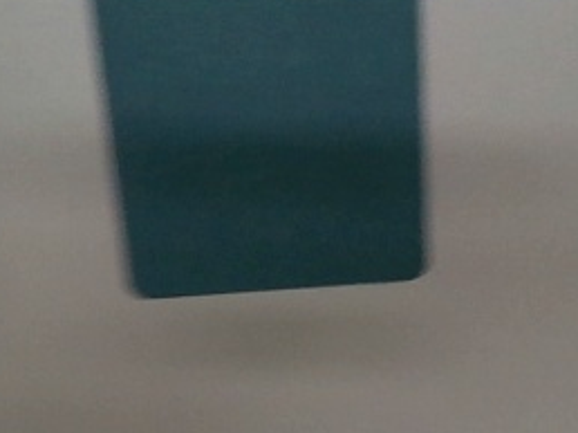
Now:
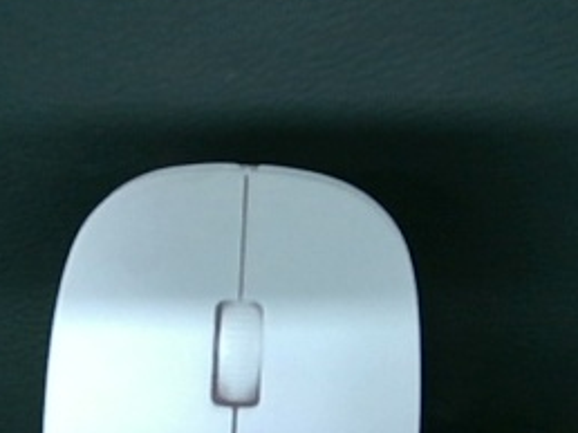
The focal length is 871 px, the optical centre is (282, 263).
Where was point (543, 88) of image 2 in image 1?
out of view
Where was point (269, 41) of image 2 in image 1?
out of view
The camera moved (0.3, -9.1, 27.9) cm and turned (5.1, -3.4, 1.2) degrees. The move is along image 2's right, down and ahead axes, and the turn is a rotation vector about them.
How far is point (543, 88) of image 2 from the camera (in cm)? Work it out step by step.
In image 1: out of view, so can't triangulate
Depth ≈ 14.9 cm
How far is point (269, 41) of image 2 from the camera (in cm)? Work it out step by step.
In image 1: out of view, so can't triangulate
Depth ≈ 14.9 cm
